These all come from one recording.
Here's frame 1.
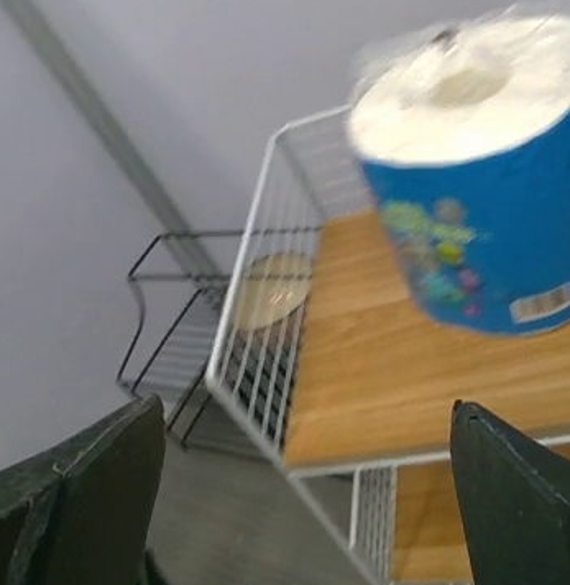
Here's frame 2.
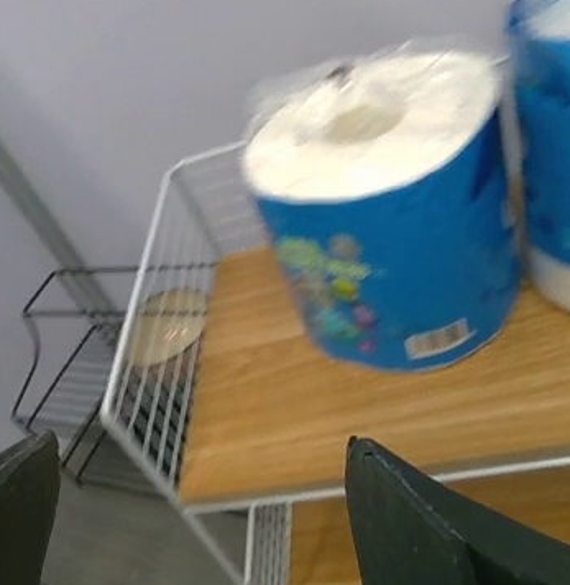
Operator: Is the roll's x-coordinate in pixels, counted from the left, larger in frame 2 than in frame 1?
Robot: no
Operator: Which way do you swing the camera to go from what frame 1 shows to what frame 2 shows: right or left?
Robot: right
